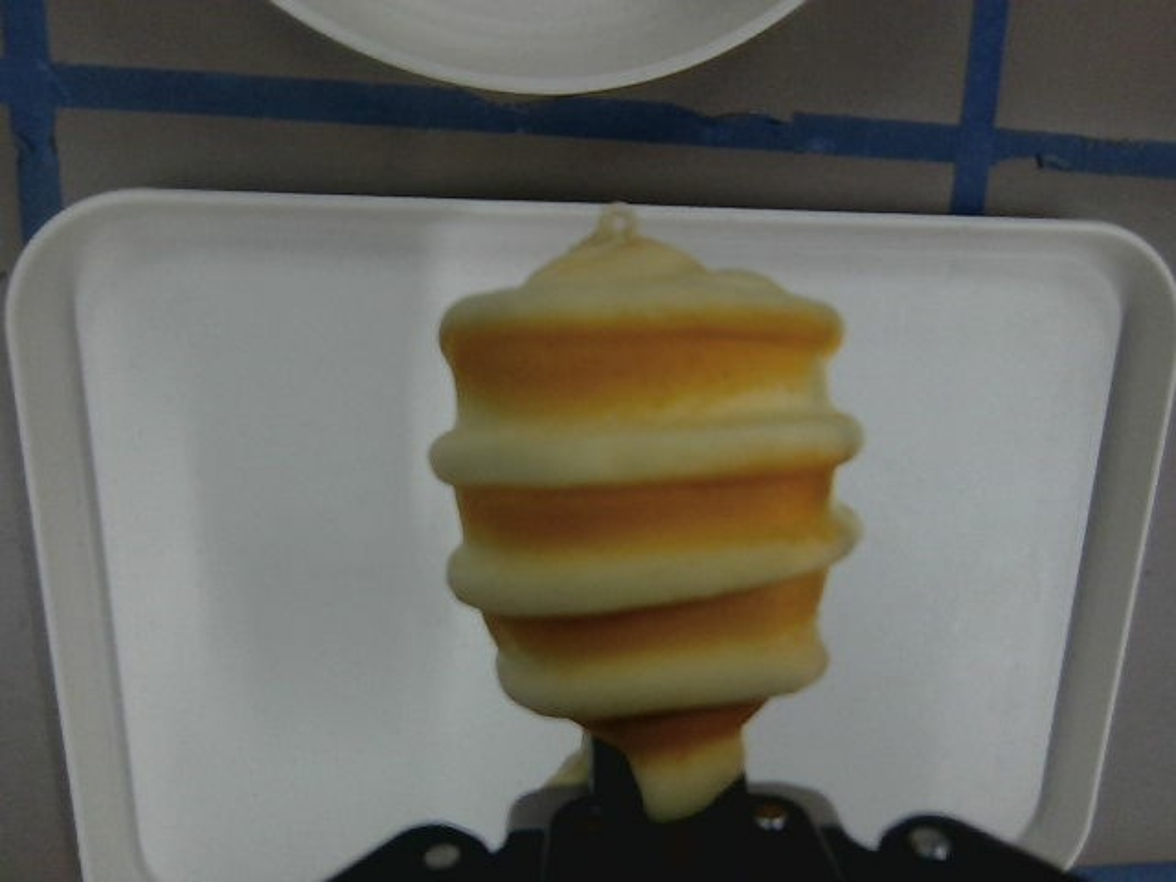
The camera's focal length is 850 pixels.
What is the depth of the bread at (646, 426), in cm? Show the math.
Real span ≈ 7.8 cm
Endpoints: (639, 777), (650, 237)
Span in pixels = √((650 - 639)² + (777 - 237)²) = 540 px
Depth = focal length × real span / span in pixels = 850 × 7.8 / 540 = 12.3 cm
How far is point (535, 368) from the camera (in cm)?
11.4
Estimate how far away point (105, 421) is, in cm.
22.1
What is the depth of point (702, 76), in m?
0.219
